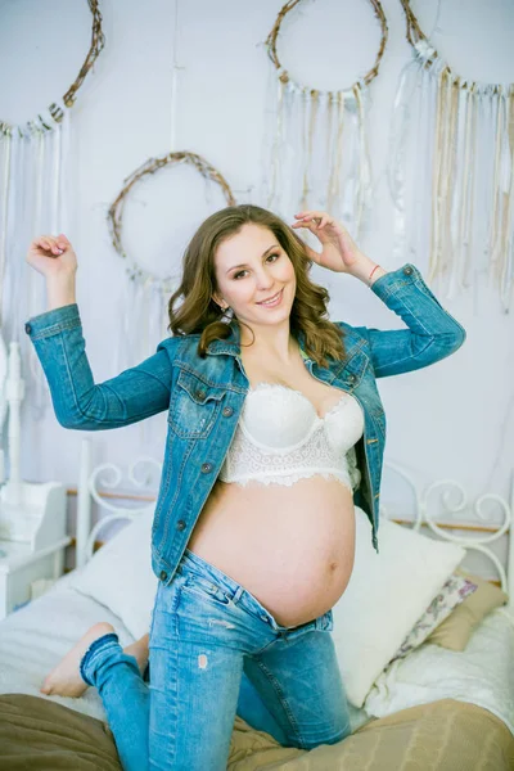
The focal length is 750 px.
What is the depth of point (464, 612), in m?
2.244
